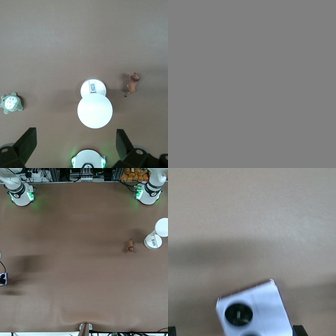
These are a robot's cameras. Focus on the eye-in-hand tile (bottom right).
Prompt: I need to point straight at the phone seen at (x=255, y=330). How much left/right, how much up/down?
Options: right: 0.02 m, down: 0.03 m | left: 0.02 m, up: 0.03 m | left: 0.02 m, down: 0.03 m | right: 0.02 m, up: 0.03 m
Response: right: 0.02 m, down: 0.03 m

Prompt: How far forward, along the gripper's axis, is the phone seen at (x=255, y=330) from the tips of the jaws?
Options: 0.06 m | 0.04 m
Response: 0.06 m

